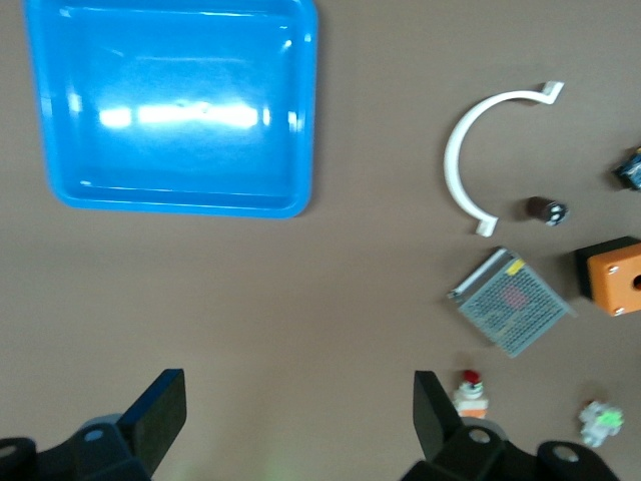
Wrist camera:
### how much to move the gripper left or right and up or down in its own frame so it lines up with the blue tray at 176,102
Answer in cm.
left by 17 cm, up by 21 cm

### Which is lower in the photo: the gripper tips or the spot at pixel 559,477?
the spot at pixel 559,477

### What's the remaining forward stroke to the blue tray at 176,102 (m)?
0.34 m

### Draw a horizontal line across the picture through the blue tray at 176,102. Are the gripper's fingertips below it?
yes

